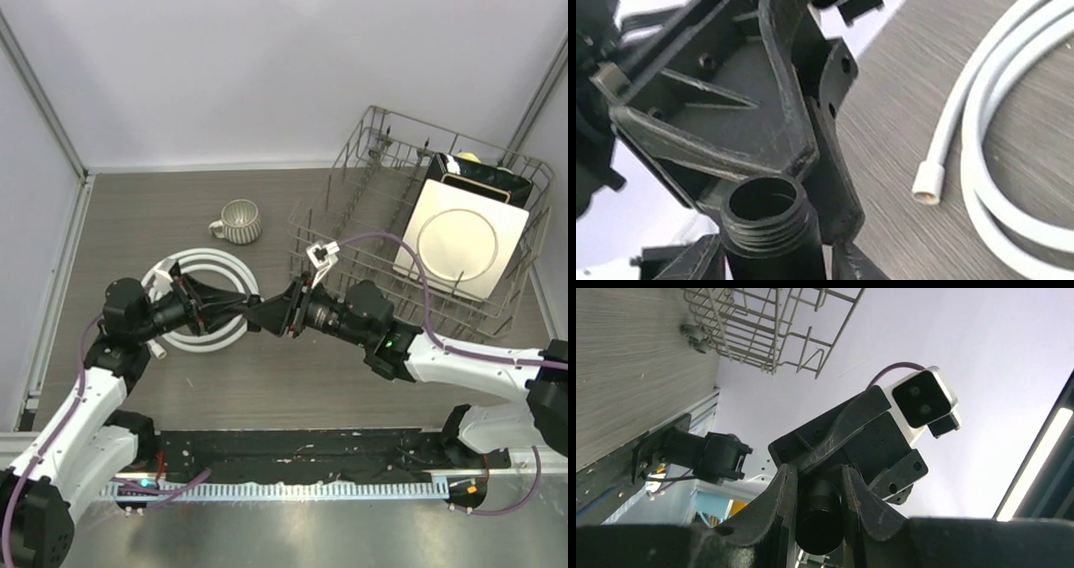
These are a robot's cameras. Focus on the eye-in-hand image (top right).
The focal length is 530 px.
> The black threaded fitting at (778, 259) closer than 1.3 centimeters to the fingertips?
Nope.
